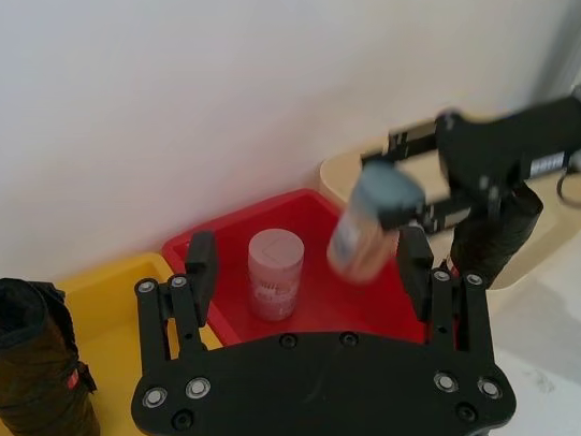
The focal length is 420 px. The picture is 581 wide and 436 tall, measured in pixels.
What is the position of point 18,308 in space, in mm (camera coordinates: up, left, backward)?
(-47, 140, -218)

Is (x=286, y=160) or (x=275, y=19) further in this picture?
(x=286, y=160)

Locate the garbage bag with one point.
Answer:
[498,246]

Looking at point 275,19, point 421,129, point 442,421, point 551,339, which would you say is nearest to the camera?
point 442,421

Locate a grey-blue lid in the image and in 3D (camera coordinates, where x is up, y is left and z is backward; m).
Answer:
[386,186], at (0.020, -0.061, -0.269)

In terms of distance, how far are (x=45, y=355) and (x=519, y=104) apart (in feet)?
2.946

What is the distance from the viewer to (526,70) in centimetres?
76.4

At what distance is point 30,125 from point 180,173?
0.128 meters

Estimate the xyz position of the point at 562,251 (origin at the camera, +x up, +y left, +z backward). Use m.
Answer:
(-0.038, -0.309, -0.474)

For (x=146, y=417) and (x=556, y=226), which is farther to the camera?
(x=556, y=226)

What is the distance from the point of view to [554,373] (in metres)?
0.421

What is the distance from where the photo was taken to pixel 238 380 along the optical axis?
10.4 cm

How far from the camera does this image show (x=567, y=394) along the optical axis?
404 millimetres

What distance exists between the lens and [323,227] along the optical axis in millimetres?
472

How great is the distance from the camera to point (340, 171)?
0.533 metres

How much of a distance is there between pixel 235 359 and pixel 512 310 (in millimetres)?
462

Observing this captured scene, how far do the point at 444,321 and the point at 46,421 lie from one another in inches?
9.50

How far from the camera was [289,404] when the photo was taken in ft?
0.322

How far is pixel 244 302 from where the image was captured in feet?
1.430
